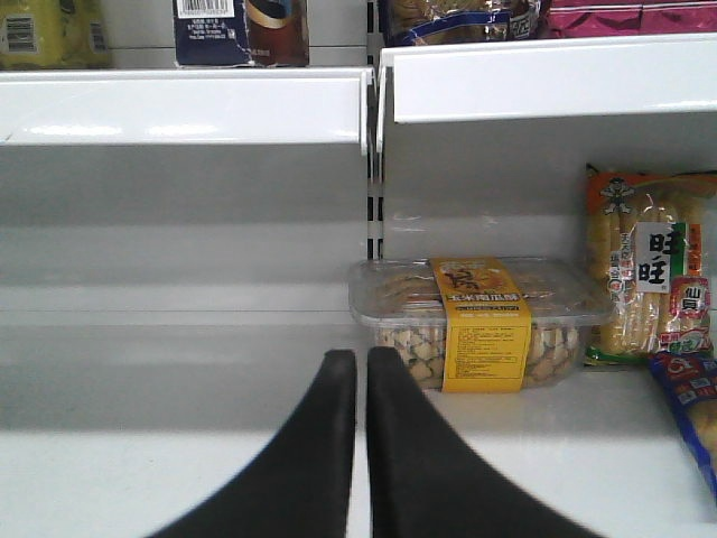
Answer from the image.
Vertical direction in the photo, the yellow label near (x=486, y=307) to the biscuit bag near (x=651, y=221): up.
Shifting the box near (x=394, y=296) onto where the biscuit bag near (x=651, y=221) is means going, along the camera's axes, 25.3 cm right, 7.2 cm up and 3.1 cm forward.
For the biscuit bag near (x=651, y=221) to get to the yellow label near (x=486, y=307), it must be dragged across the image to the left.
